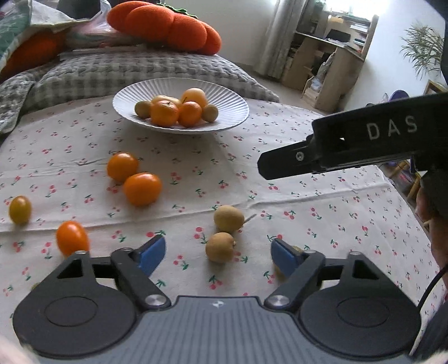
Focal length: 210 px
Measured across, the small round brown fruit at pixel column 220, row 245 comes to 23 mm.
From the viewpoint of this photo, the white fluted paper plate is 327 mm away.
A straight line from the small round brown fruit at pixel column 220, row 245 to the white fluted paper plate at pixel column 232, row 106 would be 247 mm long.
